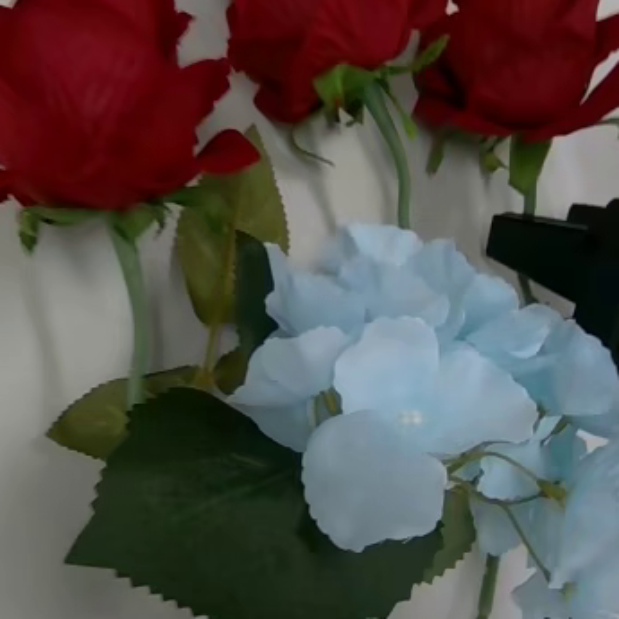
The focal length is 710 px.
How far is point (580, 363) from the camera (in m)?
0.21
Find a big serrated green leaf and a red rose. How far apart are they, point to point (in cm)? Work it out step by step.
Big serrated green leaf: at (198, 503), depth ≈ 18.3 cm
Red rose: at (90, 81), depth ≈ 17.7 cm
Offset in the image plane ≈ 11.1 cm
Depth offset = 18.3 - 17.7 = 0.6 cm
Straight-line distance = sqrt(offset in the image plane^2 + depth offset^2) = sqrt(11.1^2 + 0.6^2) = 11.1 cm
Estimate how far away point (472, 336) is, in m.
0.21
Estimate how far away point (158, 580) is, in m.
0.17
